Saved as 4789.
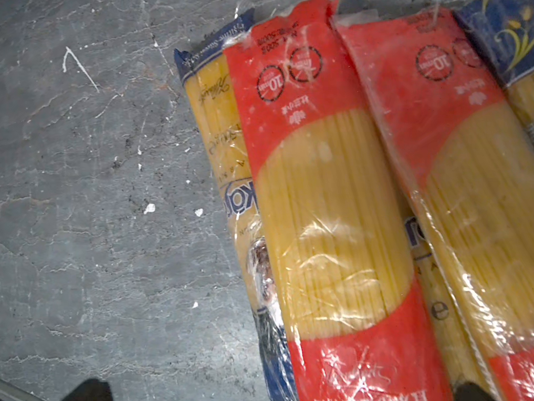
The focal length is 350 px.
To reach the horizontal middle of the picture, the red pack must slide left.
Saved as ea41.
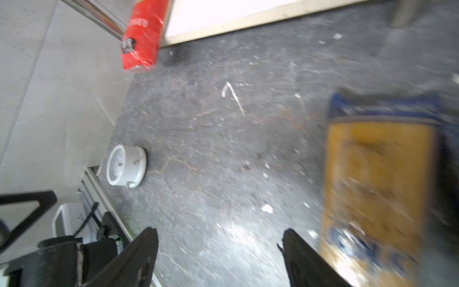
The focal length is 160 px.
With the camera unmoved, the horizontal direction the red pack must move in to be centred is right.
